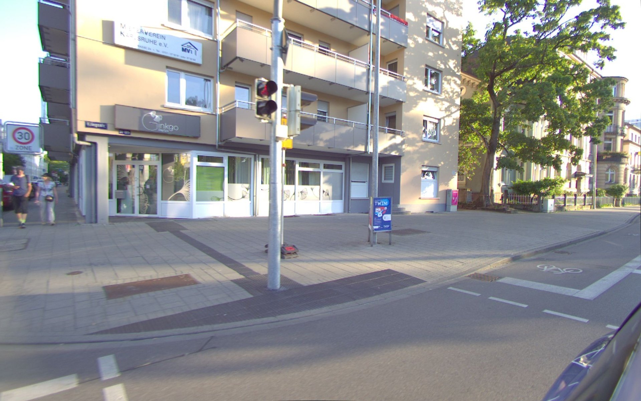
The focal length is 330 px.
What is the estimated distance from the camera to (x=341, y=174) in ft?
56.5

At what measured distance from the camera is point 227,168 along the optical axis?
13.8 meters

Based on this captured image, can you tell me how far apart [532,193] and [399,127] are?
45.3 ft

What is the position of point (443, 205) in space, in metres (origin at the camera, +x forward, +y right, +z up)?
(20.10, 7.74, -0.52)

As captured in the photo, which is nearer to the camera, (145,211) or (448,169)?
(145,211)

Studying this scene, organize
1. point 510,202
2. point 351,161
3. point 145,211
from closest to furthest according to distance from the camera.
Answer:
1. point 145,211
2. point 351,161
3. point 510,202

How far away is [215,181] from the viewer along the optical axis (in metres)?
13.4

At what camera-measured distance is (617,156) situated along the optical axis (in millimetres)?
43183

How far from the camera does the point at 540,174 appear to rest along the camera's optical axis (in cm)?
2943

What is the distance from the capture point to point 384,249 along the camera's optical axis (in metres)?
8.12

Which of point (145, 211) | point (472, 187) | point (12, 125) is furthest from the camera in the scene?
point (472, 187)

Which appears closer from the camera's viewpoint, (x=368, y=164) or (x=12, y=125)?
(x=12, y=125)

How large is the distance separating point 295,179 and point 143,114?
6772 mm

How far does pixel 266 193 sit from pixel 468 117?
15944 millimetres

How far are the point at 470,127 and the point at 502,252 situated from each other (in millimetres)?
18048

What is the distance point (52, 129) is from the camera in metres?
16.2

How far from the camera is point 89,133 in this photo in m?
10.7

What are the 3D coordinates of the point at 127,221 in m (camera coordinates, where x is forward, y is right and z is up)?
(11.54, -6.57, -0.81)

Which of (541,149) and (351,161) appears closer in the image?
(351,161)

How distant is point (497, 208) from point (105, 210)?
21.7m

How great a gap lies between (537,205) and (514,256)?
777 inches

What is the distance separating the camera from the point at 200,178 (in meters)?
13.0

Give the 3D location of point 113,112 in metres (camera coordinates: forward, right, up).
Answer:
(10.94, -6.69, 2.68)
